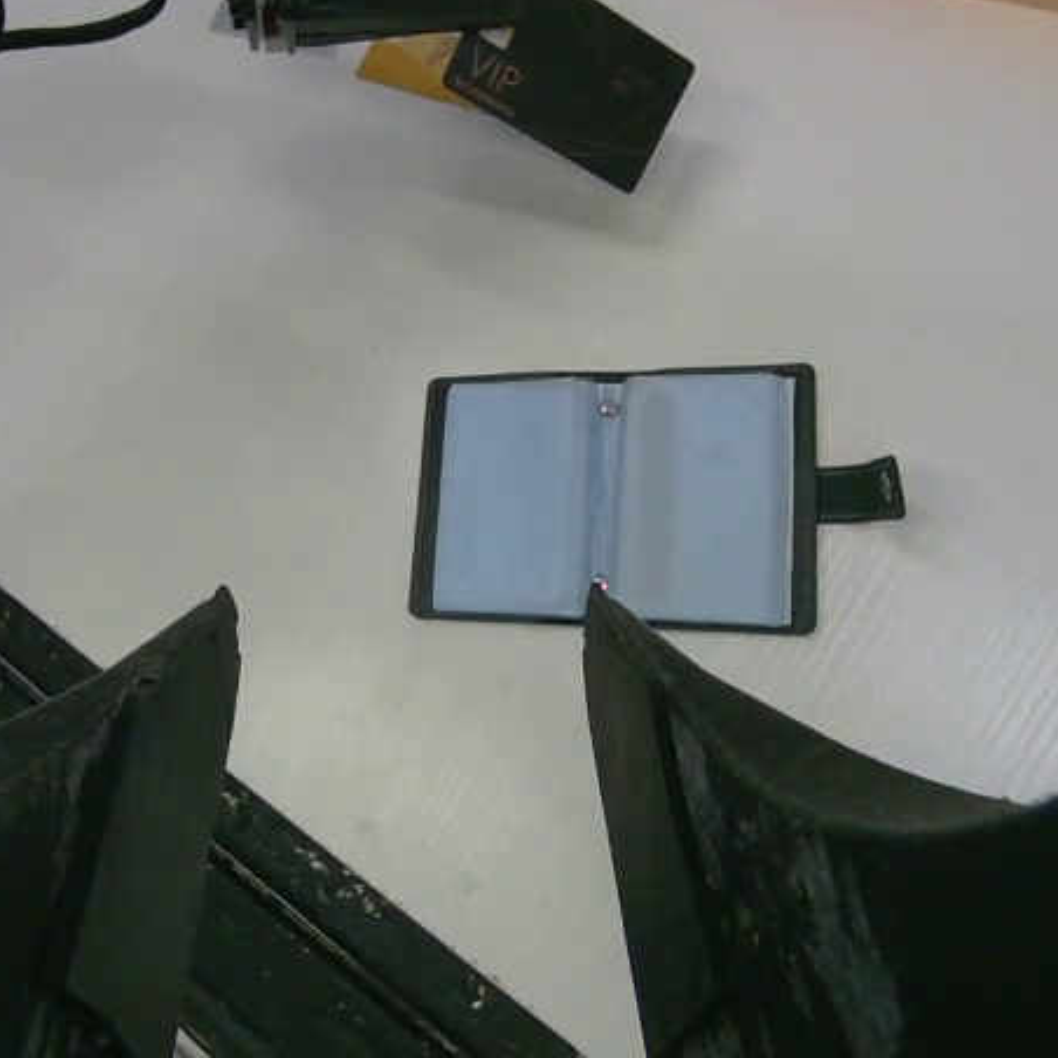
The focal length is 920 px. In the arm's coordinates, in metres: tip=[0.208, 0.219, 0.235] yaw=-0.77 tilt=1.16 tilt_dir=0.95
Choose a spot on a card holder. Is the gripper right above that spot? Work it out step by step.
Card holder: pixel (670, 490)
Spot straight below the gripper: (627, 694)
Gap right in the picture ≈ 0.022 m
Gap up in the picture ≈ 0.076 m
Picture right, in the arm's axes = (cos(yaw), sin(yaw)) = (cos(-0.77), sin(-0.77)) = (0.718, -0.696)
Picture up, in the arm's axes = (-sin(yaw), cos(yaw)) = (0.696, 0.718)
Move = gap right * picture right + gap up * picture up = 0.022 * (0.718, -0.696) + 0.076 * (0.696, 0.718) = (0.069, 0.039) m
Target = tip + move = (0.208, 0.219) + (0.069, 0.039) = (0.277, 0.258) m
Length of the move = sqrt(0.069^2 + 0.039^2) = 0.079 m
Lined up (within 0.02 m)? 0.079 >= 0.02, so no
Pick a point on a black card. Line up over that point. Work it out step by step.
Black card: pixel (584, 80)
Spot straight below the gripper: (627, 694)
Gap right in the picture ≈ 0.010 m (measured parallel to the ground, though from here the point appears left of the landing spot)
Gap up in the picture ≈ 0.218 m
Picture right, in the arm's axes = (cos(yaw), sin(yaw)) = (cos(-0.77), sin(-0.77)) = (0.718, -0.696)
Picture up, in the arm's axes = (-sin(yaw), cos(yaw)) = (0.696, 0.718)
Move = gap right * picture right + gap up * picture up = 0.010 * (0.718, -0.696) + 0.218 * (0.696, 0.718) = (0.159, 0.150) m
Target = tip + move = (0.208, 0.219) + (0.159, 0.150) = (0.367, 0.369) m
Length of the move = sqrt(0.159^2 + 0.150^2) = 0.219 m
Lined up before moving (within 0.02 m)? 0.219 >= 0.02, so no
